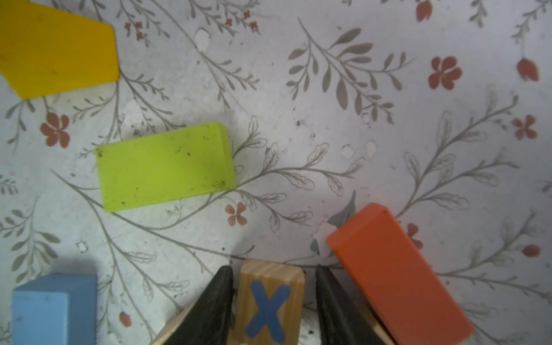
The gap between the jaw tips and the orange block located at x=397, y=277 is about 2 inches.
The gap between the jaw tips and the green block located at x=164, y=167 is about 3 inches.
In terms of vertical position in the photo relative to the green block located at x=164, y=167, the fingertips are further down.
